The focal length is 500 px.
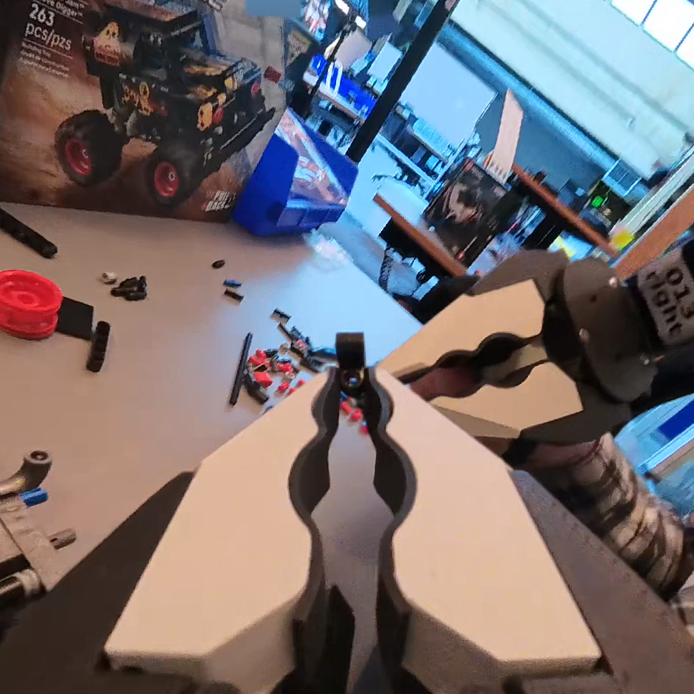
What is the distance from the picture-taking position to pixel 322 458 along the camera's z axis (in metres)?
0.10

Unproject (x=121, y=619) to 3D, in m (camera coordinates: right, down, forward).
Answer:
(-0.031, 0.037, 0.063)

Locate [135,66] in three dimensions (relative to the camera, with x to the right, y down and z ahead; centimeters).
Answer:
(-14.1, -18.0, 37.4)

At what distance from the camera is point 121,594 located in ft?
0.22

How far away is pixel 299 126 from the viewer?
0.72 meters

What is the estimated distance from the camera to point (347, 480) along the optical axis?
1.097 ft

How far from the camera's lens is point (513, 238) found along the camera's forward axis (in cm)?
291.0

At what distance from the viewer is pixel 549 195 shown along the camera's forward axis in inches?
102.68

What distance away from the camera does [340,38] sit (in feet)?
10.10

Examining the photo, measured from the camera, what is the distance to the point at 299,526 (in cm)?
7.9

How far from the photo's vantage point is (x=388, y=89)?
158.3 cm

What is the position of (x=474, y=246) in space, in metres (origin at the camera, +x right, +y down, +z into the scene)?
(0.425, -0.306, 1.728)
